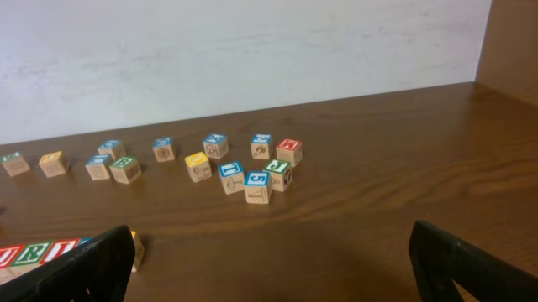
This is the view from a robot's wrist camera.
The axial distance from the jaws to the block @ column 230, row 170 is 0.25 m.
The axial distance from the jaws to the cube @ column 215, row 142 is 0.34 m.
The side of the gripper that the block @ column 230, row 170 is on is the left.
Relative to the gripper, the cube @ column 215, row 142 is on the left.
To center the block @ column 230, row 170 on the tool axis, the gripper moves 0.05 m to the left and 0.11 m down.
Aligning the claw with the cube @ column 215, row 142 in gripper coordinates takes 0.08 m to the left and 0.10 m down.
